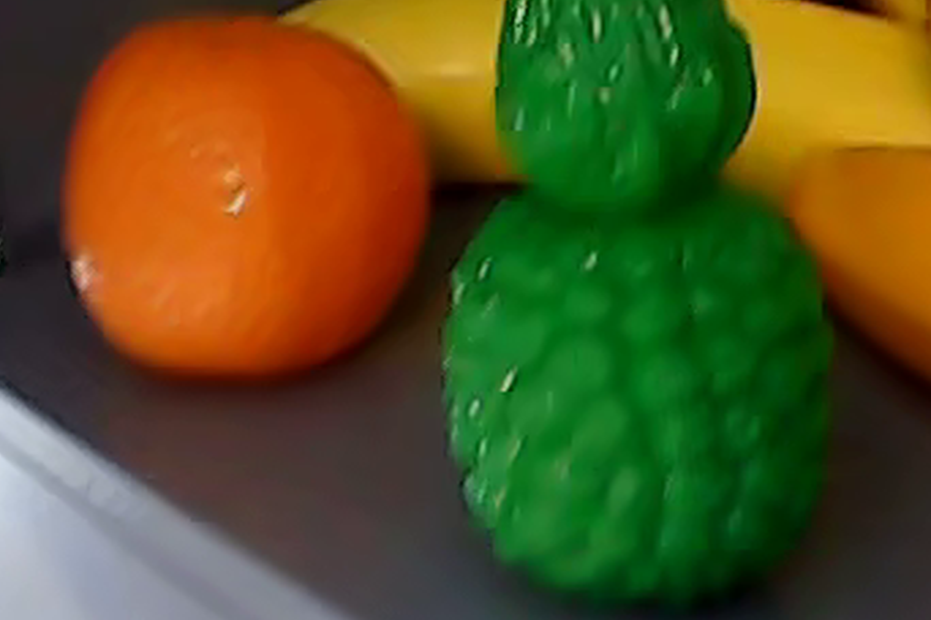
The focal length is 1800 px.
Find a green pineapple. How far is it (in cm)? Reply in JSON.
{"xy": [632, 316], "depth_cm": 16.9}
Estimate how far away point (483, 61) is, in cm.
28.2
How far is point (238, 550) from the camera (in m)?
0.211
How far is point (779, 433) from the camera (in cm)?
17.7
